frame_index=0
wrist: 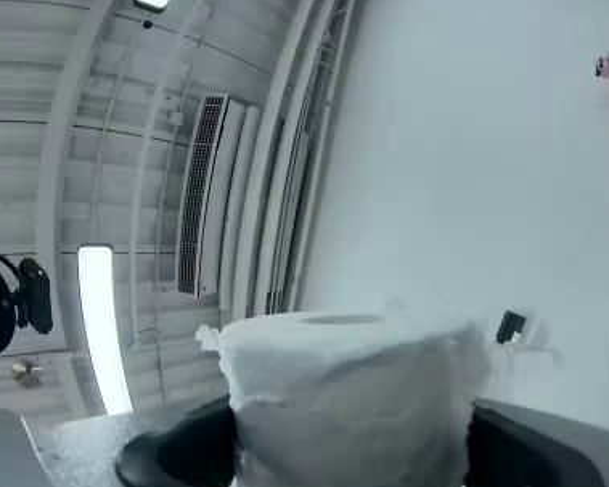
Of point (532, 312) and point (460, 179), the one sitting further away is point (460, 179).
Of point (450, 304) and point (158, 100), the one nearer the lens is point (450, 304).
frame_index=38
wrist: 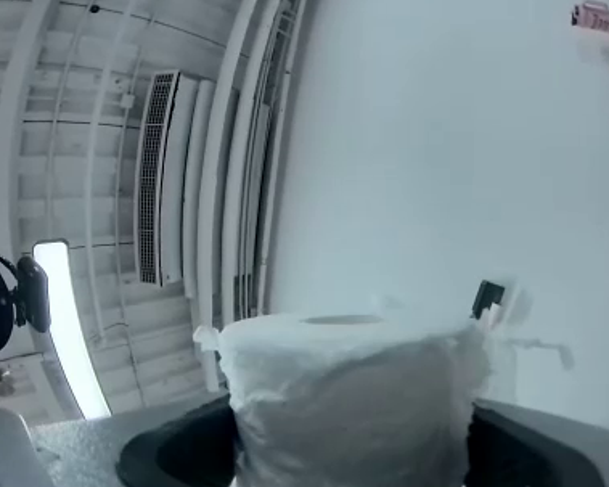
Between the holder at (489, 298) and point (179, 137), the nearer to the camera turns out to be the holder at (489, 298).
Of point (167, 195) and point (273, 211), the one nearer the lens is point (167, 195).
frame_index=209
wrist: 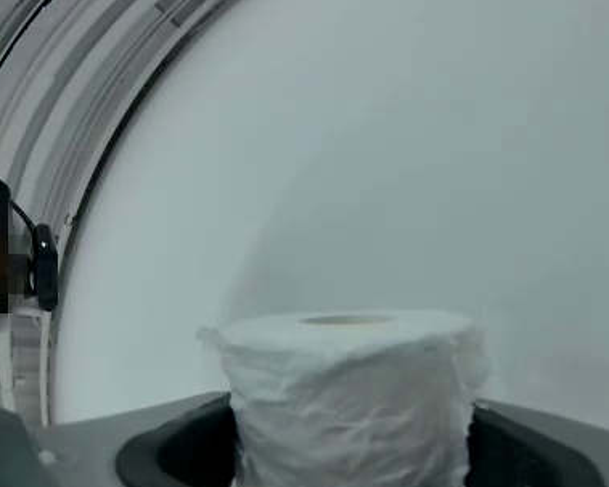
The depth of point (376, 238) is 246 mm.
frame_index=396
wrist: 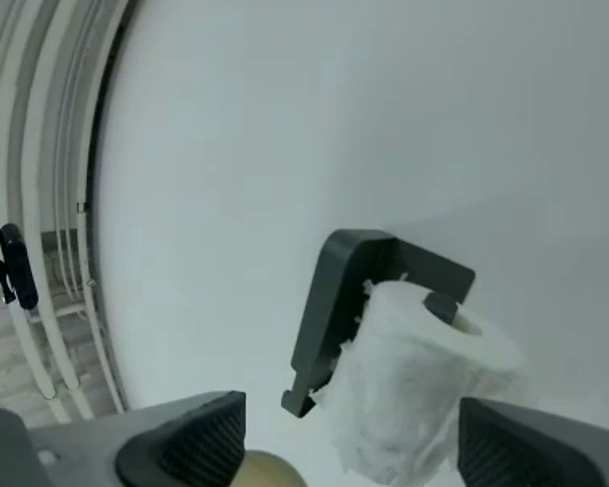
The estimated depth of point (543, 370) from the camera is 138 mm.
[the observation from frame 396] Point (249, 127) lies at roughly 359 mm from the camera.
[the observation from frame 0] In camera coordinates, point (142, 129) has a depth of 1511 mm.
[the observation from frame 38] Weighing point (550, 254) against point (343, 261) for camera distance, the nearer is point (550, 254).
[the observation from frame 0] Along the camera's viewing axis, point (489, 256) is 988 mm out.
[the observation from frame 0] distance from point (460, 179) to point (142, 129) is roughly 2017 mm
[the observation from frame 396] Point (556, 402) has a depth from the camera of 124 mm.
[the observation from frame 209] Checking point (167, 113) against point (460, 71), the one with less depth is point (460, 71).
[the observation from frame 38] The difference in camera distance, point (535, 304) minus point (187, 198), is -920 mm.
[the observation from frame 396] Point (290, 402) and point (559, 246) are 277 mm apart.
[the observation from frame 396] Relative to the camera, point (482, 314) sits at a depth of 178 mm.
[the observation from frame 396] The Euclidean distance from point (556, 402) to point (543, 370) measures 42 mm.
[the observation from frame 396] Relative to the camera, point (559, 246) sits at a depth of 137 mm.
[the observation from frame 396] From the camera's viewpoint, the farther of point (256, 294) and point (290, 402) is point (256, 294).
